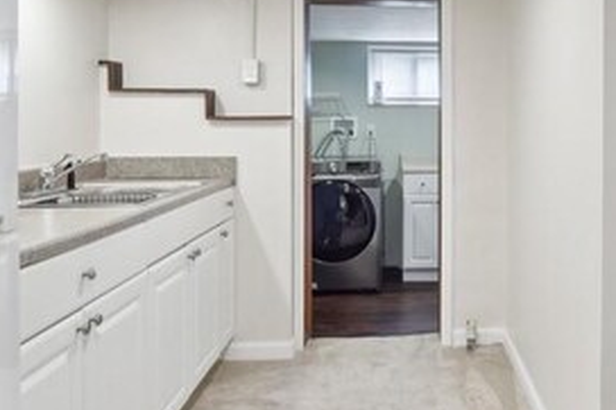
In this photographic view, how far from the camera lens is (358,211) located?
5118 mm

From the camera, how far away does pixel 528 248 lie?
9.79 ft

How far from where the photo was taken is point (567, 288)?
2241 millimetres

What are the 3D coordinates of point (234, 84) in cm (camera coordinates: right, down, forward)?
(-38, -67, 380)

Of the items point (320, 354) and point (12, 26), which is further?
point (320, 354)

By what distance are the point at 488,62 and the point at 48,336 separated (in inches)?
102

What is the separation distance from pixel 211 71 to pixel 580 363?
2532 millimetres

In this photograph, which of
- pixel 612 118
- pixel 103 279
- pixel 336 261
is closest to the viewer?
pixel 612 118

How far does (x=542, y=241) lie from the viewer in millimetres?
2655

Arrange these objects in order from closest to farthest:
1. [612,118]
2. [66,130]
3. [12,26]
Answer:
[12,26], [612,118], [66,130]

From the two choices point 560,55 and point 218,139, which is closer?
point 560,55

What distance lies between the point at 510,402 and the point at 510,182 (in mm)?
1157

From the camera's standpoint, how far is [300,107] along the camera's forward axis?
12.3 ft

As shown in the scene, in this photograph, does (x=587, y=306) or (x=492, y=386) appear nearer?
(x=587, y=306)

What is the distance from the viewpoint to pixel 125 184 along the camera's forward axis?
11.8 ft

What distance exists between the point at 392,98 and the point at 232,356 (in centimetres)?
288

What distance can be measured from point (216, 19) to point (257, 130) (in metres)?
0.65

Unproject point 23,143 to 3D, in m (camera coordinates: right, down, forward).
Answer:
(-1.12, -0.27, 3.07)

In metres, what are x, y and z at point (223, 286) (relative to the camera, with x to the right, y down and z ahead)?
(-0.38, 0.39, 3.59)

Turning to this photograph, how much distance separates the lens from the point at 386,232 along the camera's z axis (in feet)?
18.8

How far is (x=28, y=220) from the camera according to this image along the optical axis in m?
2.26

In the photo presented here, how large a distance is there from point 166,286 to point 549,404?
1537 millimetres

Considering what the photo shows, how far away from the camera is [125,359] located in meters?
2.39
